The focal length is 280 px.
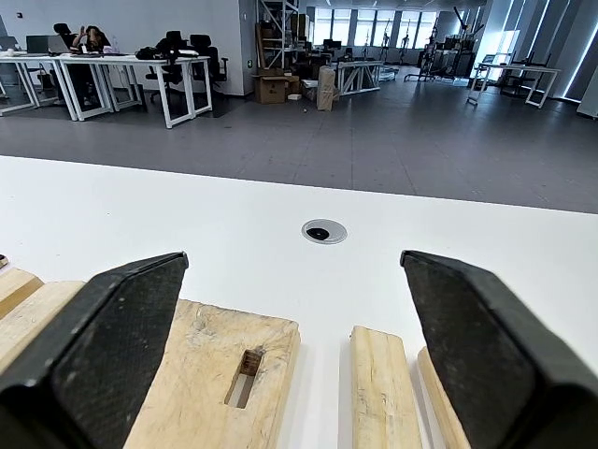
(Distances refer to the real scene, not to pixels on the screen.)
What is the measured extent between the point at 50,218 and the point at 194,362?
33.9 centimetres

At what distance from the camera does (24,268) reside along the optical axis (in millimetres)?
294

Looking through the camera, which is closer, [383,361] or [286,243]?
[383,361]

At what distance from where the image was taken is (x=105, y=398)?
0.059 meters

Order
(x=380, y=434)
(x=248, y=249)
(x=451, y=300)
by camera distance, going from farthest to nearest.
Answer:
(x=248, y=249) > (x=380, y=434) > (x=451, y=300)

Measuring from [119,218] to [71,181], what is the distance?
175 mm

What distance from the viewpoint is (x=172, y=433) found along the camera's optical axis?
15.2 cm

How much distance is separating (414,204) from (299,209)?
0.179 m

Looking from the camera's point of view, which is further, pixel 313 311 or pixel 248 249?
pixel 248 249

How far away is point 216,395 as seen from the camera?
16.9cm

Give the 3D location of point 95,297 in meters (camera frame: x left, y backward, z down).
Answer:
(0.044, -0.063, 0.012)

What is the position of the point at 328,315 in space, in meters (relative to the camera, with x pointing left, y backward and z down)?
(-0.029, -0.256, 0.066)

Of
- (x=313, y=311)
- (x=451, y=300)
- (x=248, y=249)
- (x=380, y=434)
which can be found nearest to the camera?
(x=451, y=300)

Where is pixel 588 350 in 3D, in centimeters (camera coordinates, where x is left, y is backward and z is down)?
(-24.5, -23.3, 9.0)

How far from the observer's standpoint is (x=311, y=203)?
429 millimetres

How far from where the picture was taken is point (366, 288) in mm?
286

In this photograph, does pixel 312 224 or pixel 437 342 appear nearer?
pixel 437 342

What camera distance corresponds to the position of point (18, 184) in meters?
0.452

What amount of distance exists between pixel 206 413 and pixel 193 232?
0.786 ft

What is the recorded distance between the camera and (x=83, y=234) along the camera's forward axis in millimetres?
348

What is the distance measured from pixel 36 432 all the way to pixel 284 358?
0.507ft

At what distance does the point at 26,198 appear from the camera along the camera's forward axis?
416 millimetres

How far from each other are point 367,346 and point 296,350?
2.03 inches
